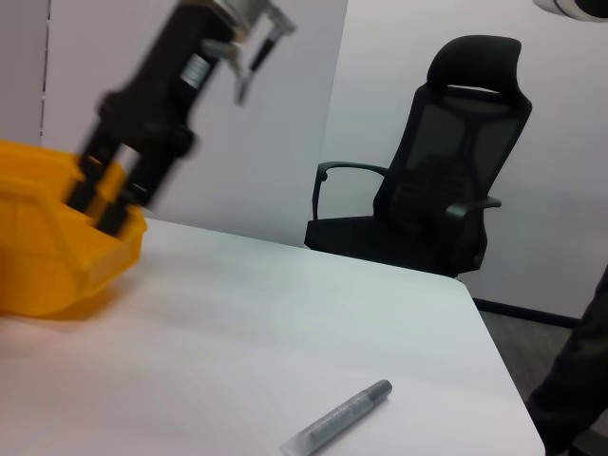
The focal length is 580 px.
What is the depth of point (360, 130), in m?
2.68
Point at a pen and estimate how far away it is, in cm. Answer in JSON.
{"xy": [338, 418], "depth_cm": 39.2}
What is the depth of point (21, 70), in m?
0.76
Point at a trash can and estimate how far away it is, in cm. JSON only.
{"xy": [47, 247], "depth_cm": 46.1}
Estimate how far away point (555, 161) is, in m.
2.68
